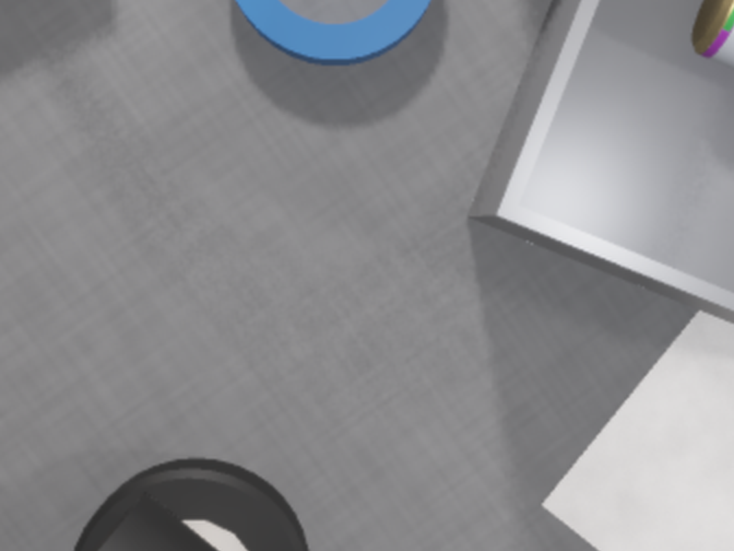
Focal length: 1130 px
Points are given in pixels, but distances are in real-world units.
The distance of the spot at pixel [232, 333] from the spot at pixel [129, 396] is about 6.4 centimeters.
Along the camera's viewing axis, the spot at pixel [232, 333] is 61.6 centimeters out.
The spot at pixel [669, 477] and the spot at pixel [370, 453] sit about 17.0 centimeters from each other.
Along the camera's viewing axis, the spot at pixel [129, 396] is 61.7 centimeters out.
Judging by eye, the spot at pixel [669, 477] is 62.4 centimeters from the camera.
